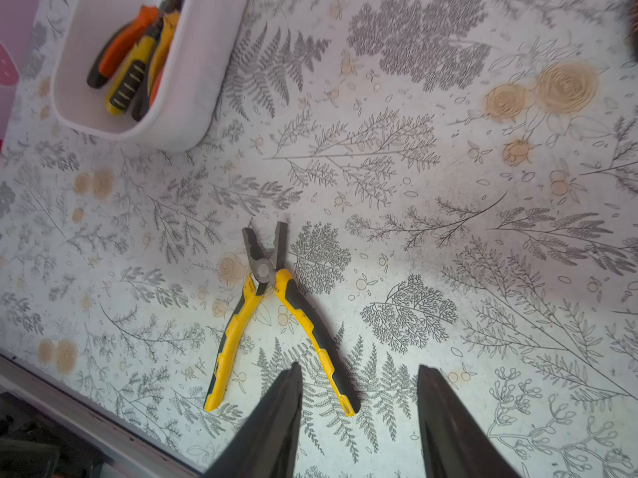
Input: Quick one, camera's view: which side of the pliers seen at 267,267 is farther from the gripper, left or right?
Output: left
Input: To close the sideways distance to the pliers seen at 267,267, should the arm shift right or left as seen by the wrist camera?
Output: left
